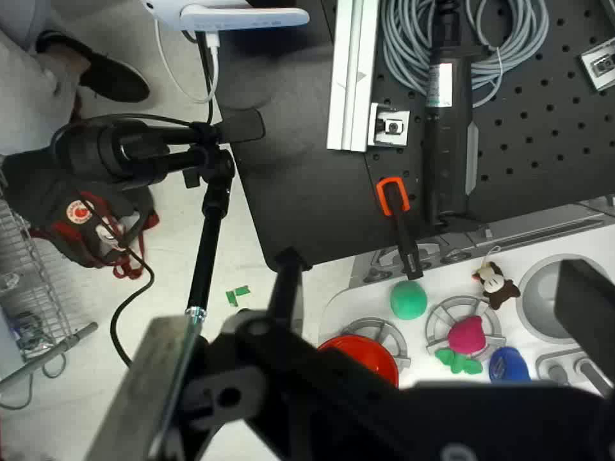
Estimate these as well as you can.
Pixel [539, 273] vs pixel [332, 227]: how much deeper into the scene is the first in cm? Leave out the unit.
27.2
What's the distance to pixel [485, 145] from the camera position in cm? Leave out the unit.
48.5
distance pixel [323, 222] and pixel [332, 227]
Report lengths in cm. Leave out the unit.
1.1
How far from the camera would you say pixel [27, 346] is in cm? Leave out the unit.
141.7
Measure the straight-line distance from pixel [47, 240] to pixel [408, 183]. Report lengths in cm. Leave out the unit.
121.3
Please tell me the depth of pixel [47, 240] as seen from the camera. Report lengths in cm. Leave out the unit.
138.3
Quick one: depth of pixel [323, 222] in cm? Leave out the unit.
54.2
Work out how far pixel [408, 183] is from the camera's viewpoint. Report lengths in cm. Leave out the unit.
50.7
